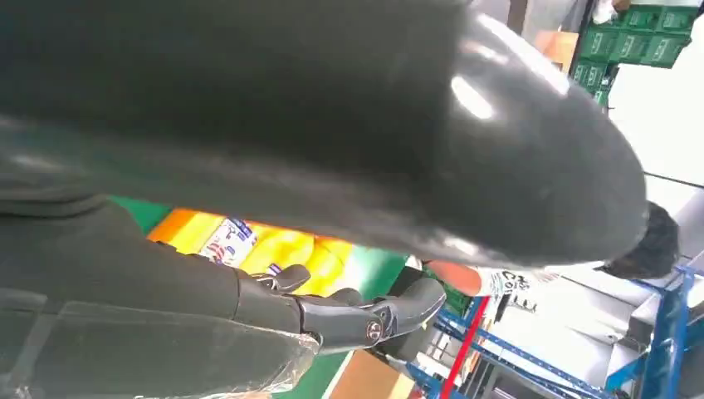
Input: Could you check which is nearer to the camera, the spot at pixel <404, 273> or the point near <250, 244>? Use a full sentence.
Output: Weighing the spot at pixel <404, 273> against the point near <250, 244> for camera distance, the nearer is the point near <250, 244>.
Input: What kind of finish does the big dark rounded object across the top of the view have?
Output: smooth and glossy
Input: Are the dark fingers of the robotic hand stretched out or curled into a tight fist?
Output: The fingers are stretched out rather than curled into a tight fist.
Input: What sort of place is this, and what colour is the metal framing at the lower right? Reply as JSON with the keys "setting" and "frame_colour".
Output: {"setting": "workshop or warehouse", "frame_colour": "blue"}
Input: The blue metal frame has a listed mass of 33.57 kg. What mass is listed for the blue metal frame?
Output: The blue metal frame's listed mass is 33.57 kg.
